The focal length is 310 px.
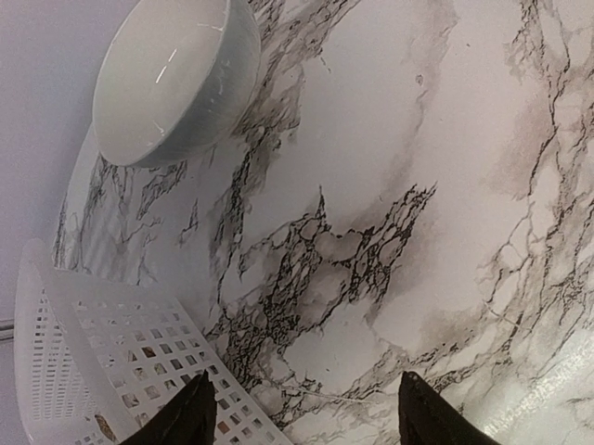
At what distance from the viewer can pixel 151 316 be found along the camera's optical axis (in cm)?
17.3

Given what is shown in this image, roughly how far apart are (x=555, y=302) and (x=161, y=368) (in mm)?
201

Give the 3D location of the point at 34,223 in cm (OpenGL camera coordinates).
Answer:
(-37.3, 0.7, -32.6)

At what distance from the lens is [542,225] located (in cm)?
11.4

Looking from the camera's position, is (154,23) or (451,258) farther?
(154,23)

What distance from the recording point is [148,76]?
174 millimetres

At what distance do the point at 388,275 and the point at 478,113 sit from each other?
91 millimetres

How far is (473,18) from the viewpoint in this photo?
0.12 meters

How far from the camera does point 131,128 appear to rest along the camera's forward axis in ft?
0.55

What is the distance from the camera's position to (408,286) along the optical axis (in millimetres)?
143

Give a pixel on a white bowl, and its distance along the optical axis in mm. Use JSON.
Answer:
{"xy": [172, 74], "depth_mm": 177}

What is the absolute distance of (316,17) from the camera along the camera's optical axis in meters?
0.16

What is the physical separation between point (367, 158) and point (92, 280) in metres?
0.17

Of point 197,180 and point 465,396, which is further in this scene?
point 197,180

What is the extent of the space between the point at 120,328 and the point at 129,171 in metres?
0.15

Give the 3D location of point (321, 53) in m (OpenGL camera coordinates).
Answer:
(0.011, 0.101, -0.161)

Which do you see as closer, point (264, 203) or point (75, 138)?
point (264, 203)

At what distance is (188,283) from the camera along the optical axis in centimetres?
20.8
